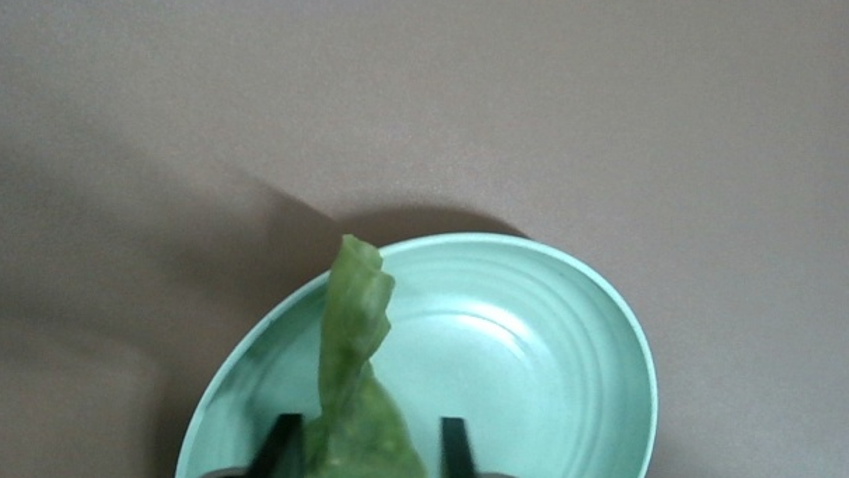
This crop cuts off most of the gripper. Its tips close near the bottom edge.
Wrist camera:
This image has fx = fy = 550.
whats the distance gripper tips -> the lettuce at <355, 426>
(in cm)

about 1.2 centimetres

whats the distance gripper tips -> the mint green plate at <547, 363>
(in cm)

about 9.3 centimetres

